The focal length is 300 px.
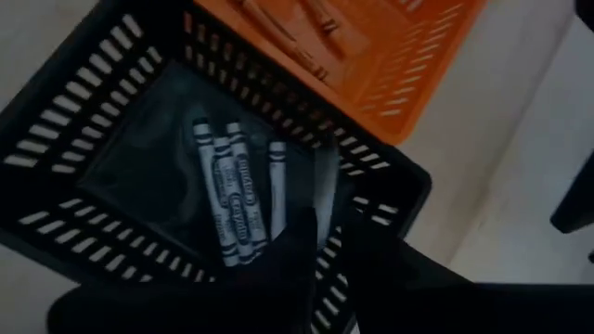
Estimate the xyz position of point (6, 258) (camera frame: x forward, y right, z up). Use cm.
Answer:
(14.4, -14.1, -4.3)

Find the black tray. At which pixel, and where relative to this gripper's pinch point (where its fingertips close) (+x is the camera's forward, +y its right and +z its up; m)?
(121, 186), offset (0.042, -0.101, 0.009)

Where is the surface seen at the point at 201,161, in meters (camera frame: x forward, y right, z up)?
(0.159, -0.052, 0.003)

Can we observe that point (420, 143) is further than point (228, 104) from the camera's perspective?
Yes

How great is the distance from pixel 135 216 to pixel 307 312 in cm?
11.7

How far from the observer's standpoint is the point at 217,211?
0.16m

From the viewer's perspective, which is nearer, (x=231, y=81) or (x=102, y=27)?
(x=102, y=27)

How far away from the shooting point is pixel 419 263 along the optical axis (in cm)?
6.5

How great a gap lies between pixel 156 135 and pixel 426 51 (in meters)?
0.15

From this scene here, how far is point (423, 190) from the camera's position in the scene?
0.459ft

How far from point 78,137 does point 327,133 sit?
0.11 m

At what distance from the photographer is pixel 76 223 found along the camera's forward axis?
124 millimetres

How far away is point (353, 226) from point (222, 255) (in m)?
0.10

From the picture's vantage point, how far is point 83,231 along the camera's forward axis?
0.403 ft

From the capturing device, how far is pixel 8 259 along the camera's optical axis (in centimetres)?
14.4

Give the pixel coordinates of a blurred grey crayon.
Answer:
(324, 181)

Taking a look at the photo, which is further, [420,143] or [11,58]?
[420,143]

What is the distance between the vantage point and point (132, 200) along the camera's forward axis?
0.15 m

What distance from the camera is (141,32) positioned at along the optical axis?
0.13 metres
